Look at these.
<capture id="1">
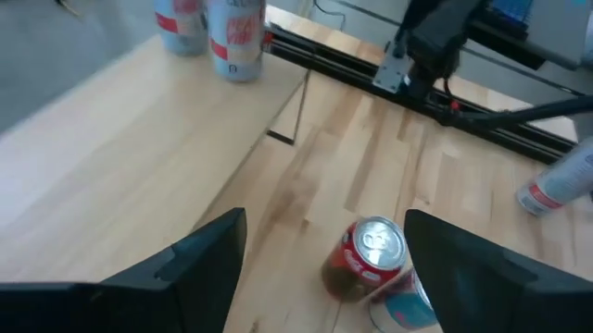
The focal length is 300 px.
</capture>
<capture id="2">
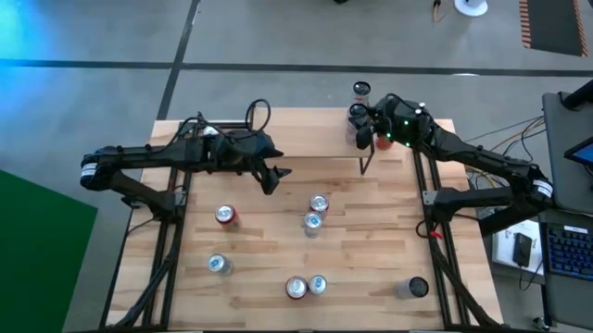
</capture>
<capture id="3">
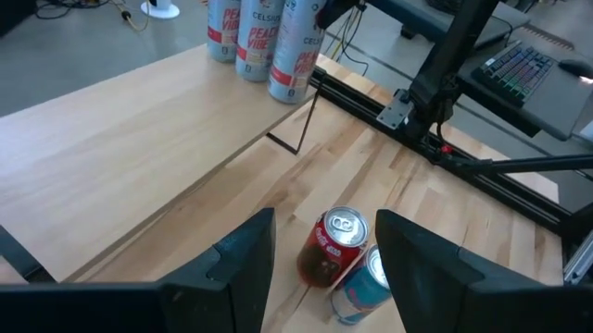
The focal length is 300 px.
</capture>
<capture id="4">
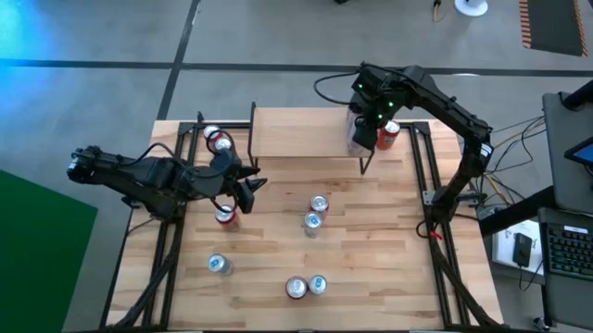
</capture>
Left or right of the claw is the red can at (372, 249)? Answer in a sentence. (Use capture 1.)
The red can at (372, 249) is positioned to the gripper's right.
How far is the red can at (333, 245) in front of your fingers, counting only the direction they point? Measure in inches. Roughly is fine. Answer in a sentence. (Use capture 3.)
Ignoring sideways offset, the red can at (333, 245) is ahead of the fingertips along the approach axis by 7 in.
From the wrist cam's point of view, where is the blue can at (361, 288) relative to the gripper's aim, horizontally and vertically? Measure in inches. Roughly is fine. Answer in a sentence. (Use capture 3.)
Lining up the fingers on the blue can at (361, 288) means moving them 2 in right and 7 in down.
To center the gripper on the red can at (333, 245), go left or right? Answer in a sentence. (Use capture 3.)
Relative to my fingers, the red can at (333, 245) is on my right.
